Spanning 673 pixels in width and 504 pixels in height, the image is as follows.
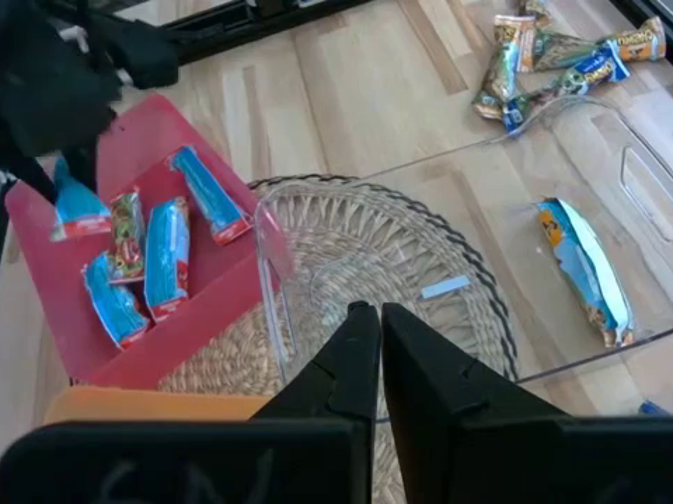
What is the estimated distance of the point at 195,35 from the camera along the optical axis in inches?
23.06

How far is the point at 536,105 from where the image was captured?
16.50 inches

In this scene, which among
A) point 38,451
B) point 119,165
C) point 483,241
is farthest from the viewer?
point 119,165

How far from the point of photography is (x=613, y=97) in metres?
0.43

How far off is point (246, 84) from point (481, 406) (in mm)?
557

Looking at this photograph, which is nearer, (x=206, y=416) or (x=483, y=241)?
(x=206, y=416)

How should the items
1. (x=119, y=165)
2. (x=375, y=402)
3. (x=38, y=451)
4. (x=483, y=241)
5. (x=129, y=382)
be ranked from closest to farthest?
(x=38, y=451) → (x=375, y=402) → (x=129, y=382) → (x=483, y=241) → (x=119, y=165)

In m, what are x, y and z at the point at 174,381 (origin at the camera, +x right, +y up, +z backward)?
(-0.133, -0.107, -0.378)

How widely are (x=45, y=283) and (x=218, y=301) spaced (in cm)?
15.3

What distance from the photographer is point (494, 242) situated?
38.2 centimetres

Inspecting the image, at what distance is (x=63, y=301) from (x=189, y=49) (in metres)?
0.36

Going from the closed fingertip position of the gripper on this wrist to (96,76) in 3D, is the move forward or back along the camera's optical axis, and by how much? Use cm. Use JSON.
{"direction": "forward", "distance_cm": 12.2}

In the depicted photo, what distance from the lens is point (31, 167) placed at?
0.29 metres

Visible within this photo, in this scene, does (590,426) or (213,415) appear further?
(213,415)

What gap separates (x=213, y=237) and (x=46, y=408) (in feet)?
0.68

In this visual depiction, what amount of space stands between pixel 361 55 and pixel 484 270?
1.020ft

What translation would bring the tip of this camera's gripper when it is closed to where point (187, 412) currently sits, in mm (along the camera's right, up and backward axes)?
(-108, -86, -186)

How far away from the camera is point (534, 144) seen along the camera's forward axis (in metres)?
0.42

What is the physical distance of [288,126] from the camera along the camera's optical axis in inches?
19.81

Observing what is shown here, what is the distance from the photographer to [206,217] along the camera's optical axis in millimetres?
433

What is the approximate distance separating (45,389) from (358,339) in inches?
16.99

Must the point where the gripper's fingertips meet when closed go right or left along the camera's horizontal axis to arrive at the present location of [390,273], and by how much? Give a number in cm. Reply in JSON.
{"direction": "right", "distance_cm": 3.3}

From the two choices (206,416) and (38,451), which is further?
(206,416)

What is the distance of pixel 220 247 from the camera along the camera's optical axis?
0.43 m

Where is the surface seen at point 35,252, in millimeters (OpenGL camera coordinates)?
(-269, -1, -409)

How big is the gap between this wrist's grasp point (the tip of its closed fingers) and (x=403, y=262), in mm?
282

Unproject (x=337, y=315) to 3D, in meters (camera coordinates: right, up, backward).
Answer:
(0.001, -0.052, -0.377)
